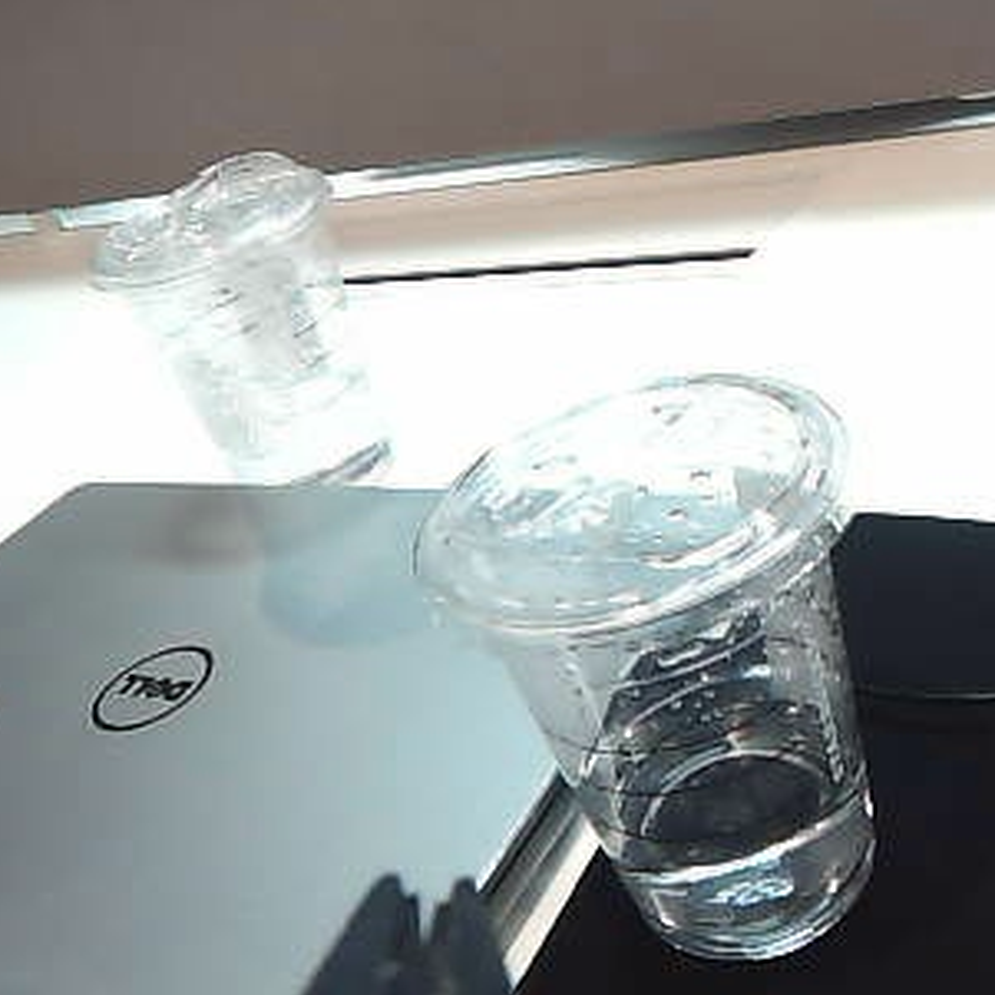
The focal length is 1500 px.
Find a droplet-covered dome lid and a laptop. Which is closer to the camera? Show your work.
Droplet-covered dome lid: at (656, 497), depth ≈ 30.6 cm
Laptop: at (74, 828), depth ≈ 42.6 cm
Comparison: 30.6 < 42.6
Answer: droplet-covered dome lid
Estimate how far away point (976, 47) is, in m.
0.721
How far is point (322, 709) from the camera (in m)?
0.439
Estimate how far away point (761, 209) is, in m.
0.741
